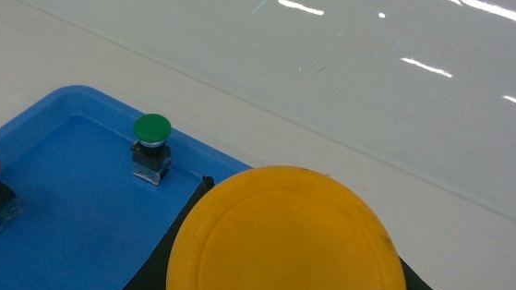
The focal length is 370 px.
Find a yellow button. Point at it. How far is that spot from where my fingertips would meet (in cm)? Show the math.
Where the fingertips would meet: pixel (260, 193), depth ≈ 10.1 cm
Yellow button: pixel (287, 251), depth ≈ 6.3 cm
Ahead = object depth - fingertip depth = 6.3 - 10.1 = -3.8 cm
Right of the fingertips ≈ 0.1 cm
Down from the fingertips ≈ 0.1 cm
Straight-line distance = √(ahead² + right² + down²) = √((-3.8)² + 0.1² + 0.1²) = 3.8 cm
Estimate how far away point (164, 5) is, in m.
0.58
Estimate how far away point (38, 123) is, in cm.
43.0
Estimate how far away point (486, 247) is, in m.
0.43
